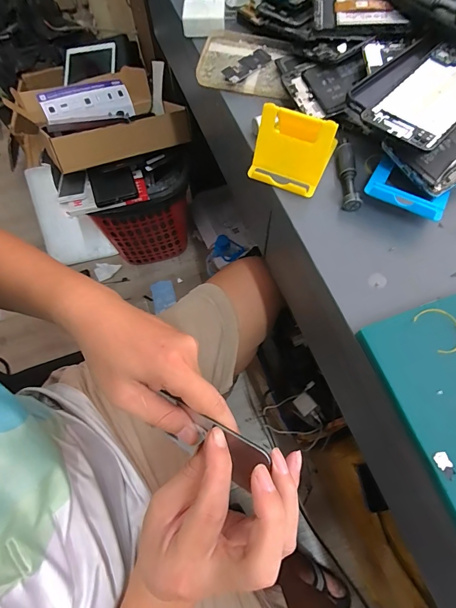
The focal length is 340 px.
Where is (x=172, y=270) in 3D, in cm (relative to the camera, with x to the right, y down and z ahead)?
(-18.2, -10.9, 113.7)

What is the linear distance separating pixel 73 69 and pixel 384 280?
130.5 centimetres

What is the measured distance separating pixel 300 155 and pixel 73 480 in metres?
0.390

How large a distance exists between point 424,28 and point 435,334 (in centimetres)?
32.9

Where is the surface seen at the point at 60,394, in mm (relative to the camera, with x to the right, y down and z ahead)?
(-227, 122, 466)

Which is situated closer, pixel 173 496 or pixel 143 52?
pixel 173 496

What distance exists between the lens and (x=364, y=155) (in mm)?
359

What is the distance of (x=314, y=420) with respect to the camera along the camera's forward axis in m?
0.758

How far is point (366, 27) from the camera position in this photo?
0.376 metres

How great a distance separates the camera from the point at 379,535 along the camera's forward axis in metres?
0.599

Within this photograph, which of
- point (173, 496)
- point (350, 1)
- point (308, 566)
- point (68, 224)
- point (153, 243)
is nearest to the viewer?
point (173, 496)

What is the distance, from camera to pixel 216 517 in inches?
8.66

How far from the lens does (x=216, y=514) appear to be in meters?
0.221

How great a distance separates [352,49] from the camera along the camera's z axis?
14.57 inches

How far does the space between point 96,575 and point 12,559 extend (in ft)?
0.344

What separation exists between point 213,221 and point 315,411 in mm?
640

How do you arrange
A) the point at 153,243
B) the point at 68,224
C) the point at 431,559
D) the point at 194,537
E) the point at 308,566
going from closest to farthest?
the point at 194,537 → the point at 431,559 → the point at 308,566 → the point at 153,243 → the point at 68,224

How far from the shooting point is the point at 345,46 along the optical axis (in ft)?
1.206

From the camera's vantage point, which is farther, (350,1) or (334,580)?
(334,580)

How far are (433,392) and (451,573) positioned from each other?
51.8 cm

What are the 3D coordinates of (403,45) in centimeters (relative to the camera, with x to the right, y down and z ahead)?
(18.8, -27.8, 36.8)

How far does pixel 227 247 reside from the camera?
807mm

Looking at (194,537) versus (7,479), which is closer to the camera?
(194,537)
